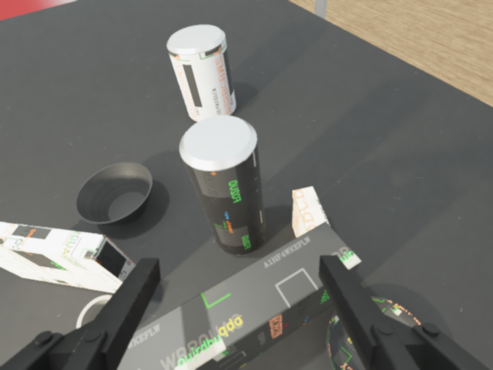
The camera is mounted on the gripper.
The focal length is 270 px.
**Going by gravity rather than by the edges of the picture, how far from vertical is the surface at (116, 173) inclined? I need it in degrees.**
~27°

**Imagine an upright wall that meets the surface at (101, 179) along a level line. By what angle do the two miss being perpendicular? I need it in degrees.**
~64°

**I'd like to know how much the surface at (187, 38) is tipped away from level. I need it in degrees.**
~0°

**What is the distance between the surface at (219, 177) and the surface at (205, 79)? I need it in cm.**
~21.9 cm

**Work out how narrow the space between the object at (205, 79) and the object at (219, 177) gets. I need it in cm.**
~16.0 cm

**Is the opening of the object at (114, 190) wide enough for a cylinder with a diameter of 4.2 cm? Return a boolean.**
True

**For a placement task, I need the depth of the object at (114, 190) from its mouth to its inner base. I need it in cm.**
~3.2 cm

